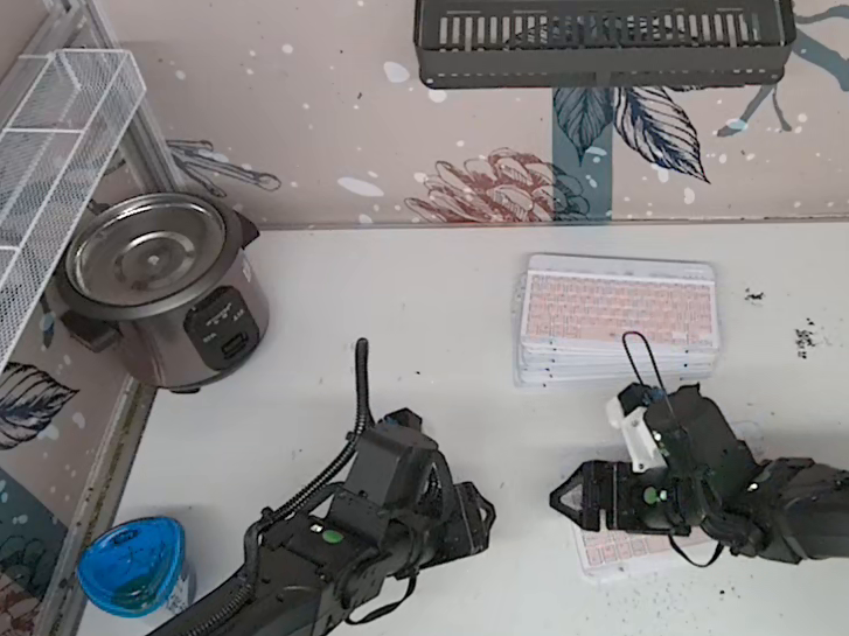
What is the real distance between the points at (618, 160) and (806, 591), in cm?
61.8
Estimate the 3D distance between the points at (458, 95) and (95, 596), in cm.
70.9
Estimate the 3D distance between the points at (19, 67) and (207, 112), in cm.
25.5
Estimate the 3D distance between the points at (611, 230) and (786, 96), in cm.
30.6
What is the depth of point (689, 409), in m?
0.739
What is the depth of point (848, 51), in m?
1.078
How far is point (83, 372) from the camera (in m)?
0.986
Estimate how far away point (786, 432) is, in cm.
99.3
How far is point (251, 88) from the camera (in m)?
1.101
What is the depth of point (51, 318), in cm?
96.8
